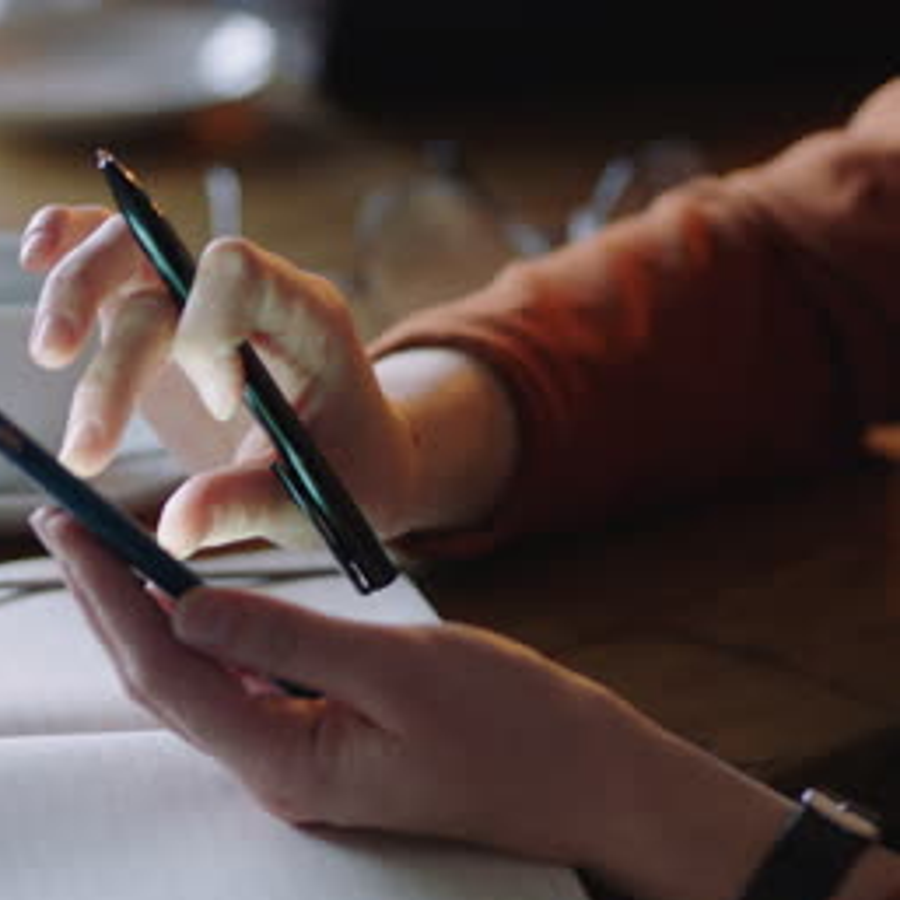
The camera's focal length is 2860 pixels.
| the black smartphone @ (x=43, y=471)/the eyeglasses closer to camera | The black smartphone. |
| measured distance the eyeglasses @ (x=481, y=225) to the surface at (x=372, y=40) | 30 cm. |
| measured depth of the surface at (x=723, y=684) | 85 cm. |
